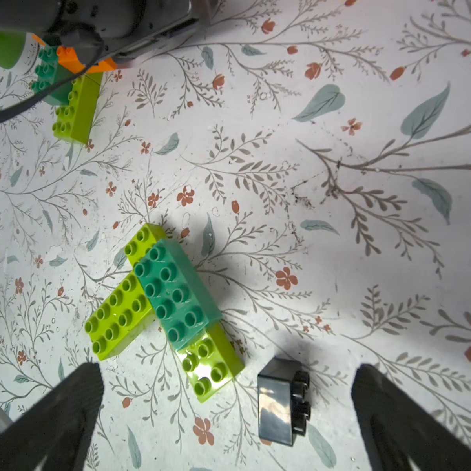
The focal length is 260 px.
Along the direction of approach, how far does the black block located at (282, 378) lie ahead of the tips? 3.5 centimetres
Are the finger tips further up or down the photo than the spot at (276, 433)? up
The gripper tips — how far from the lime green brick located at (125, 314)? 11.7 centimetres
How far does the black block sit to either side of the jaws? right by 2.9 centimetres
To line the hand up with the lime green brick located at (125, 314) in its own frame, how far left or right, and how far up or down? left by 7.4 centimetres; down by 4.5 centimetres
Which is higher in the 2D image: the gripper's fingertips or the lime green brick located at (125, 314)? the lime green brick located at (125, 314)
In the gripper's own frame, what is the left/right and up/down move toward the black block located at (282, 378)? right by 2.9 centimetres; down by 4.7 centimetres
